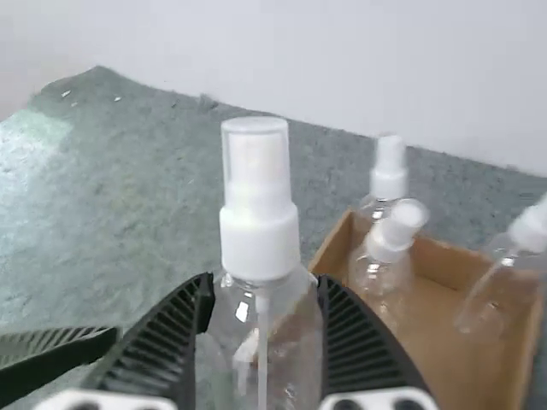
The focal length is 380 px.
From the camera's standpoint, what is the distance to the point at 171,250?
0.389m

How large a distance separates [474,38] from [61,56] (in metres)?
0.665

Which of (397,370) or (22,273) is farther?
(22,273)

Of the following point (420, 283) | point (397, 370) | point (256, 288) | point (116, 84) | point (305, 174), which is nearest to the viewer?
point (397, 370)

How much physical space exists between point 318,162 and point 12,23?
642mm

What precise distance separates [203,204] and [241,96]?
19.8cm

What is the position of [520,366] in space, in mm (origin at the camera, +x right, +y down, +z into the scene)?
(152, 102, 246)

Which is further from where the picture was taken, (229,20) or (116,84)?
(116,84)

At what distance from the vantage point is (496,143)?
42.4 cm

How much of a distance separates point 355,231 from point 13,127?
1.767 ft

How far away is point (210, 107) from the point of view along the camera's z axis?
566 mm

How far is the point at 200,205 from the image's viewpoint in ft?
1.411

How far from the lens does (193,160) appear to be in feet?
1.597

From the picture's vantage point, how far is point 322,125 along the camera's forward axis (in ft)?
1.695

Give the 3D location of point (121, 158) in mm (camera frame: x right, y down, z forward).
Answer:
(-207, -61, 500)

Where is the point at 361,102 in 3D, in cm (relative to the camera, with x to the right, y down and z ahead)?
(9.6, -12.6, 46.8)

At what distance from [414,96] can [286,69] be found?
159mm

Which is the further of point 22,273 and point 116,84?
point 116,84

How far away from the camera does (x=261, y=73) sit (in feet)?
1.666

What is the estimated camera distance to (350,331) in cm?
10.0

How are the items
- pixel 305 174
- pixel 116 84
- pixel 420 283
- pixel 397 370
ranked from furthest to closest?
pixel 116 84
pixel 305 174
pixel 420 283
pixel 397 370

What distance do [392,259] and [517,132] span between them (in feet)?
0.909

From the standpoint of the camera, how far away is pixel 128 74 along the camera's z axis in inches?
25.01
